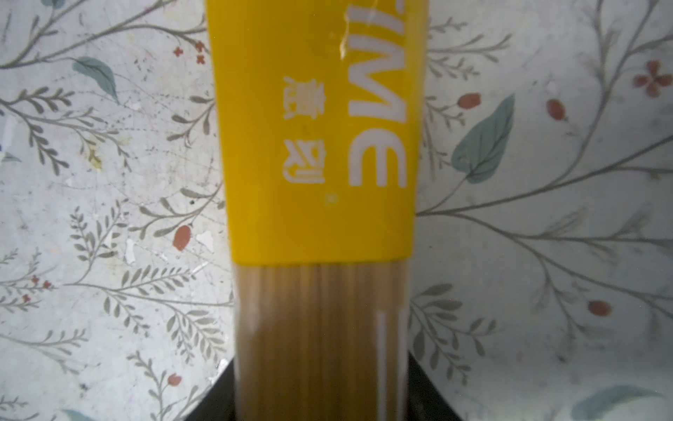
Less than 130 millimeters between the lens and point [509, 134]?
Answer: yes
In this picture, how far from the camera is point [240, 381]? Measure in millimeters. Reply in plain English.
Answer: The distance from the camera to point [240, 381] is 69 millimeters.
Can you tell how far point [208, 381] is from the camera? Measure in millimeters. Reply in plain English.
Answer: The estimated depth of point [208, 381] from the camera is 105 millimeters.
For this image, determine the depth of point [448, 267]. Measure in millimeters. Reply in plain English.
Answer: Seen from the camera, point [448, 267] lies at a depth of 93 millimeters.
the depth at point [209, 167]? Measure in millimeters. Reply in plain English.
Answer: The camera is separated from point [209, 167] by 101 millimeters.
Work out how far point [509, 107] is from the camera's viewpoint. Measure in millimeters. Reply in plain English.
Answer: The camera sees point [509, 107] at a depth of 89 millimeters.
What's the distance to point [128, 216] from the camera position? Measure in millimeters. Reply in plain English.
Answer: In this image, the depth of point [128, 216] is roughly 106 millimeters.
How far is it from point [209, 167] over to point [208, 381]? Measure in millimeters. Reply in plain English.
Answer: From point [209, 167] to point [208, 381] it is 89 millimeters.
